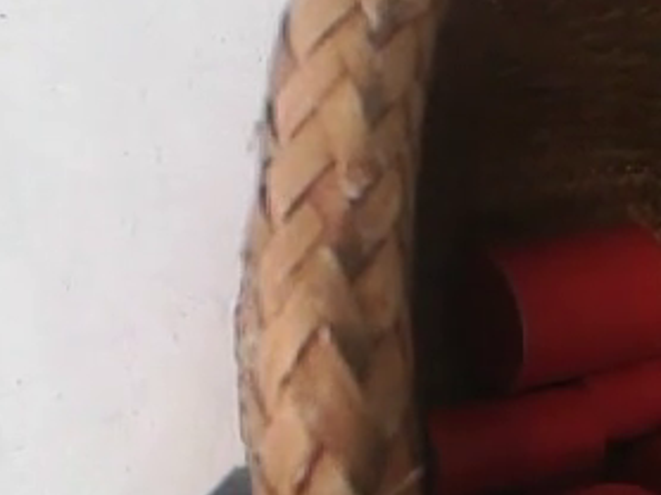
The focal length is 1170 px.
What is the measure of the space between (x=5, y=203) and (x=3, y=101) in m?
0.030

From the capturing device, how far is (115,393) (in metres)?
0.330

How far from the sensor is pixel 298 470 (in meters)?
0.095

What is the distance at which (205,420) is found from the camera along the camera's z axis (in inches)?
13.16

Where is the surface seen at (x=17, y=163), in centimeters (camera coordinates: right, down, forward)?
(-8.6, -2.4, 34.1)

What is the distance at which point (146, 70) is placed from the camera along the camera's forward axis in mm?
359

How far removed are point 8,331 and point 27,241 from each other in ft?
0.084

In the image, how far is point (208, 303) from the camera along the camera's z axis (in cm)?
34.3

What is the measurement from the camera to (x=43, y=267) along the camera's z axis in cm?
33.5

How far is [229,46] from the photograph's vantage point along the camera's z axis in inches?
14.51

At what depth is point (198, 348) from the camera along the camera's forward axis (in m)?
0.339

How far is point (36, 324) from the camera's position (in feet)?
1.082

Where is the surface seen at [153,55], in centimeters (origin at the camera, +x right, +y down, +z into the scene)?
(-5.2, -5.7, 36.1)

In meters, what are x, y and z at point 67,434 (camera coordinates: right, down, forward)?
(-0.069, 0.049, 0.324)
